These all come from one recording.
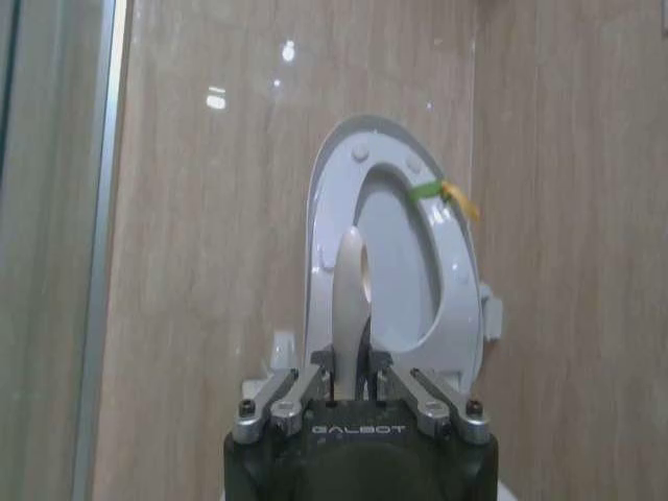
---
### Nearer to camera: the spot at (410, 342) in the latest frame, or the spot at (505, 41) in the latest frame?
the spot at (410, 342) in the latest frame

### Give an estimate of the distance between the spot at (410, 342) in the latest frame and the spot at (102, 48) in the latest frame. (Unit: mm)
approx. 862 millimetres

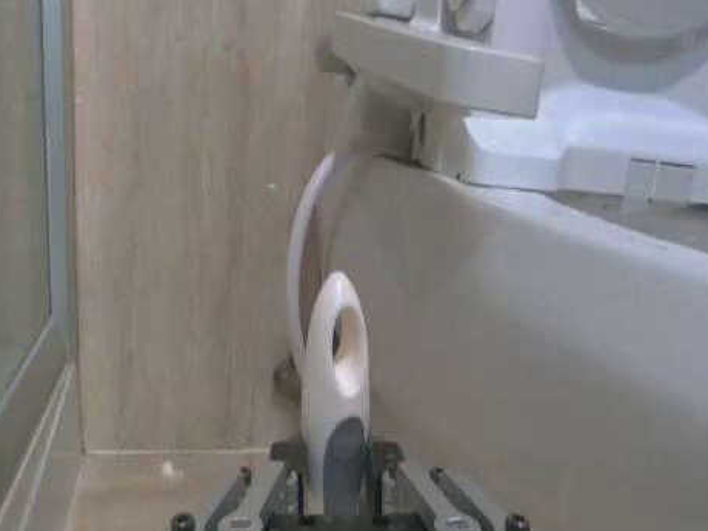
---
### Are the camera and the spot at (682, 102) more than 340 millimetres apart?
yes

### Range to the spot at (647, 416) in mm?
approx. 299 millimetres

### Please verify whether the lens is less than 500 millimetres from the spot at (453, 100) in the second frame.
yes

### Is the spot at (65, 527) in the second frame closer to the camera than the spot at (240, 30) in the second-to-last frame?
yes

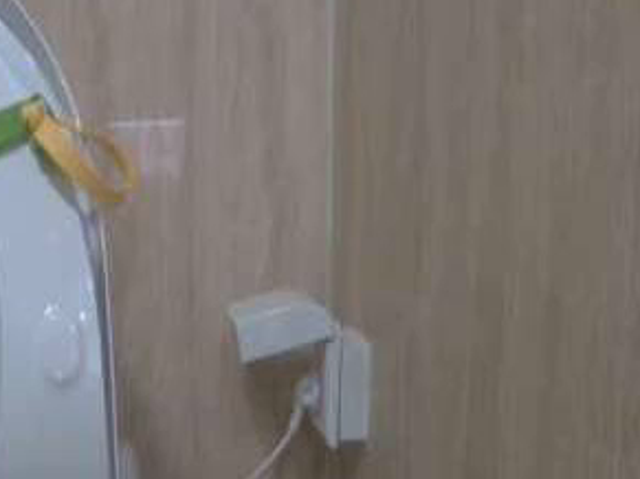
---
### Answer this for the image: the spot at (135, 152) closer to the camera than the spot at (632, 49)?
no

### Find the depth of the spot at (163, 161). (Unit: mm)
approx. 910 millimetres

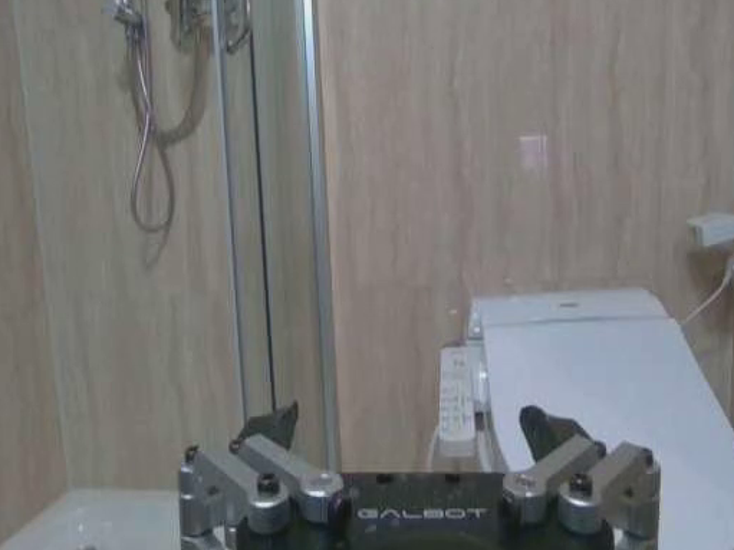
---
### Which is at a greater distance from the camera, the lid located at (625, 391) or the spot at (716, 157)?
the spot at (716, 157)

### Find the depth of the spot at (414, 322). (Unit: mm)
approx. 1282 millimetres

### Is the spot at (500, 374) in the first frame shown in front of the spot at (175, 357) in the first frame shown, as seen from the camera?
no

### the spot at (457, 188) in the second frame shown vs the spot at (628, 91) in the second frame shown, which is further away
the spot at (628, 91) in the second frame shown

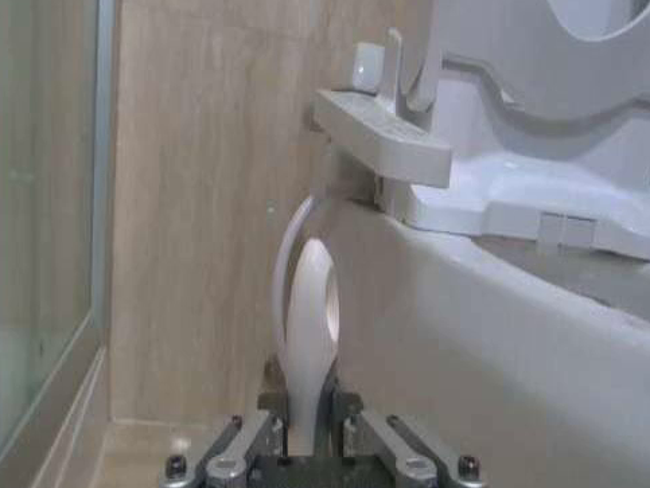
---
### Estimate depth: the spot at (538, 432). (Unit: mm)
approx. 341 millimetres

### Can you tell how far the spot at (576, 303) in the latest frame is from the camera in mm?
approx. 334 millimetres

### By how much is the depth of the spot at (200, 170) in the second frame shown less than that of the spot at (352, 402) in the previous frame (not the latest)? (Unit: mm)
594 millimetres

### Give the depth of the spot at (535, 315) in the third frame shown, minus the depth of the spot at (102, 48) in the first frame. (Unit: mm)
-261 millimetres

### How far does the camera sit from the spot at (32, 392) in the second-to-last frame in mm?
approx. 1393 millimetres

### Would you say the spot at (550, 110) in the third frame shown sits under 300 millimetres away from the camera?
no

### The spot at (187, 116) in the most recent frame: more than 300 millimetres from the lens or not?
yes

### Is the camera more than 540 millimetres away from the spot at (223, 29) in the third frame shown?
yes

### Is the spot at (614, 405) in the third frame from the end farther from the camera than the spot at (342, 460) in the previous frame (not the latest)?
no

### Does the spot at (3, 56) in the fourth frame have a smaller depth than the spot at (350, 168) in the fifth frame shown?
no

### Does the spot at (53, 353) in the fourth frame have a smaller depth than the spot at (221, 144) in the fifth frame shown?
no

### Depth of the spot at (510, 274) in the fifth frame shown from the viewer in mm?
approx. 383 millimetres

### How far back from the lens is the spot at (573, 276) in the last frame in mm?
approx. 550 millimetres

